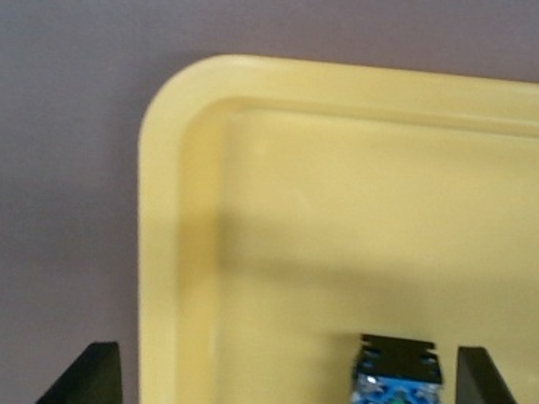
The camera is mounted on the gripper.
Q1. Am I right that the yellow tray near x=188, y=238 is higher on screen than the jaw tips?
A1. Yes.

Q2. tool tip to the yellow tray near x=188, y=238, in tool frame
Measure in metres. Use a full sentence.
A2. Measured from the fingertips in the gripper frame, the yellow tray near x=188, y=238 lies 0.043m left, 0.020m up and 0.057m forward.

